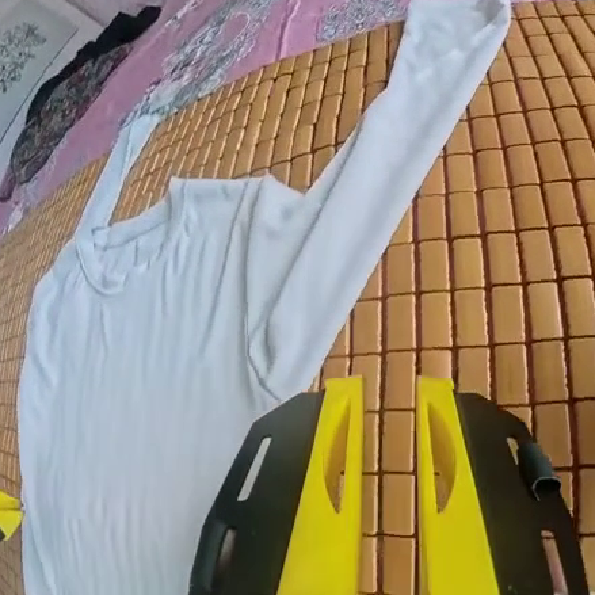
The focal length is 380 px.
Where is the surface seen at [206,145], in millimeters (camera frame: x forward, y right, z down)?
(489, -123, -197)

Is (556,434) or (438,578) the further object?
(556,434)

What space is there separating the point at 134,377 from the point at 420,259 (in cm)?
31.6

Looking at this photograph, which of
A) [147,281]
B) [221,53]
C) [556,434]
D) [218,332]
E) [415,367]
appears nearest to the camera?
[556,434]

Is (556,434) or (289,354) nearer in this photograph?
(556,434)

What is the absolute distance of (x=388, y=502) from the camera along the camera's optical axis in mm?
222

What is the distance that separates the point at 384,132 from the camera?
0.33 meters

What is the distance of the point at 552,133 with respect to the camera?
0.26 meters

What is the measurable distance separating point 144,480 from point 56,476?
205 mm

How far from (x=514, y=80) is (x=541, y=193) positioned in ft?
0.46

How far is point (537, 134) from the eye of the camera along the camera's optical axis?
266 mm

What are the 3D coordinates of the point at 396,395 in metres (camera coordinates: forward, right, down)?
(0.247, 0.066, 0.066)

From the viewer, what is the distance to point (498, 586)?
45mm

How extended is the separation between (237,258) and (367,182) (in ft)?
0.45

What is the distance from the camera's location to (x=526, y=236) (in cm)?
24.0

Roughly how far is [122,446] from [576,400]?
42.2 cm

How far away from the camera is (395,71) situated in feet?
1.19

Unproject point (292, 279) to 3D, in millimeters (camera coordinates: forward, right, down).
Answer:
(311, -5, -14)

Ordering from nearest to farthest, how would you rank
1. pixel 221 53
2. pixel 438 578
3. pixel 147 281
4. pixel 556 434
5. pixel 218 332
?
pixel 438 578
pixel 556 434
pixel 218 332
pixel 147 281
pixel 221 53

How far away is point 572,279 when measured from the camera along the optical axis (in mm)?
212

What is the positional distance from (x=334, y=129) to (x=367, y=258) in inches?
6.48

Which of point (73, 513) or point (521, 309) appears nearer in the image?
point (521, 309)

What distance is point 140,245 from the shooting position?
481 millimetres
